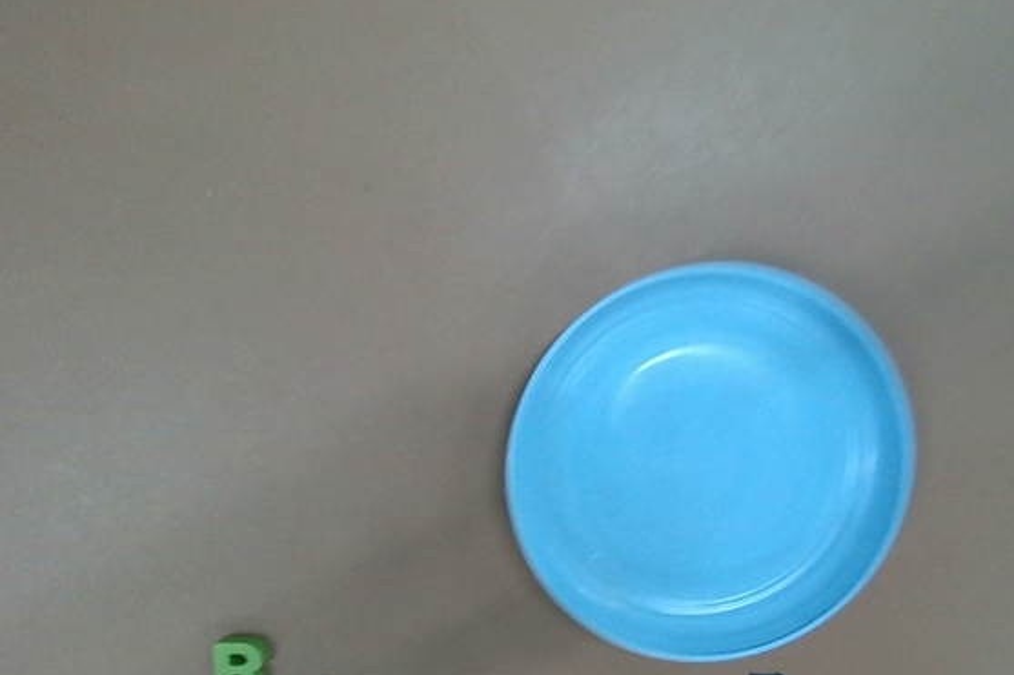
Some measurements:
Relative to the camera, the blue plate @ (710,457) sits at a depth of 36.1 centimeters.
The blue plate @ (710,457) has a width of 19.8 centimeters.
